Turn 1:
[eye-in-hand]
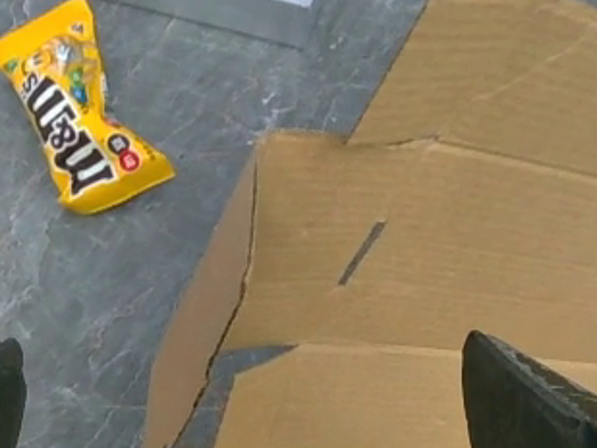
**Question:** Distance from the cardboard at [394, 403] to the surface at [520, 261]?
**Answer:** Roughly 6.8 centimetres.

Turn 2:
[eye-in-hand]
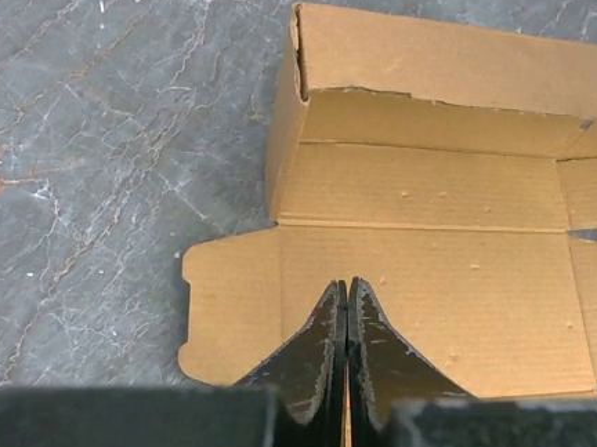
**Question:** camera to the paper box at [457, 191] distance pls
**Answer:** That's 30.3 centimetres.

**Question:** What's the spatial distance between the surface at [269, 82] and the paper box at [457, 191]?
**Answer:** Roughly 12.3 centimetres in a straight line.

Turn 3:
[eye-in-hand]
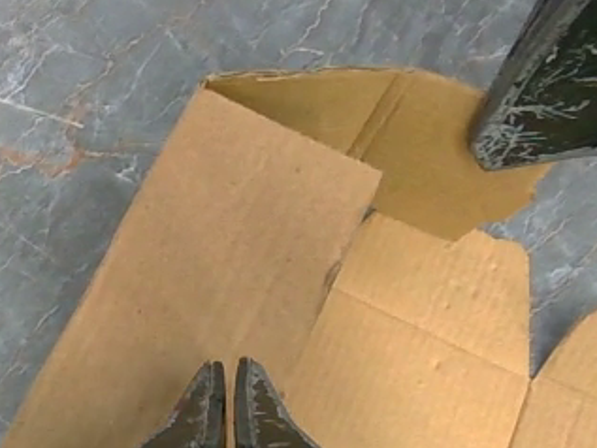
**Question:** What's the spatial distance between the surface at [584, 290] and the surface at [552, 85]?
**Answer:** It's about 13.2 centimetres.

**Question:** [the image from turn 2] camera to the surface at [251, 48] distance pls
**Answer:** About 31.3 centimetres from the camera.

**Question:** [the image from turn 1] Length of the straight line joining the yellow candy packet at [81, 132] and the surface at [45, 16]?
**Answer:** 8.6 centimetres

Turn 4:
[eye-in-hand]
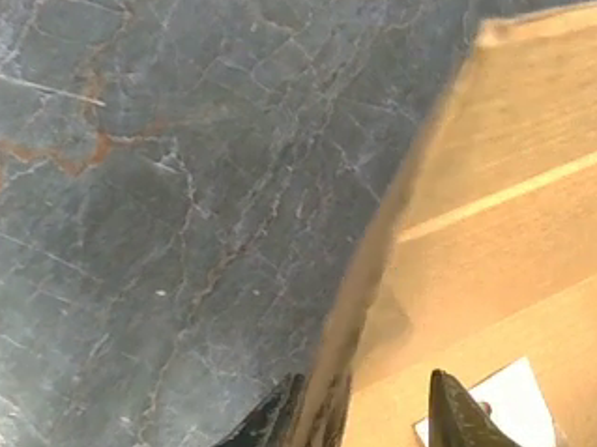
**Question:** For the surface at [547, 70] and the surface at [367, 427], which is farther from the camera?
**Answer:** Looks like the surface at [367, 427].

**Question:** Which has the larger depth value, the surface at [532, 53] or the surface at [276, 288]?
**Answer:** That's the surface at [276, 288].

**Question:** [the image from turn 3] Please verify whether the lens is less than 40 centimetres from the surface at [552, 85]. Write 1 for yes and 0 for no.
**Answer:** 1

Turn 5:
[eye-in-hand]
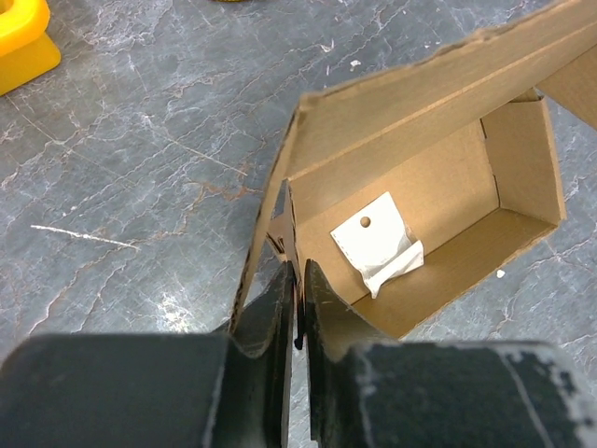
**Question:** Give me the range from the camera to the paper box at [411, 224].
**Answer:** Looks like 26.7 centimetres.

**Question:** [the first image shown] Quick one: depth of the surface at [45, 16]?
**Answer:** Approximately 43.7 centimetres.

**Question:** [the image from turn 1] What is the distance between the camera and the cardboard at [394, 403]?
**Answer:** Depth: 27.5 centimetres.

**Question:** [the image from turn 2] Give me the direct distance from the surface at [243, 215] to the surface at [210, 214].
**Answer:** They're about 1.6 centimetres apart.

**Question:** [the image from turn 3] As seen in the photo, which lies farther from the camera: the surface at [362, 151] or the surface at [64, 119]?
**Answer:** I think the surface at [64, 119].

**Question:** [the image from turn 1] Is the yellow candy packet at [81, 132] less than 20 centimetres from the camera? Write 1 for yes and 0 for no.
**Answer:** 0

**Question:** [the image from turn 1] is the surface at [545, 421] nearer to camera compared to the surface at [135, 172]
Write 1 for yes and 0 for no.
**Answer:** 1

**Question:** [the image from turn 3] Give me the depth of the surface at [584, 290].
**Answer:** 28.8 centimetres from the camera.

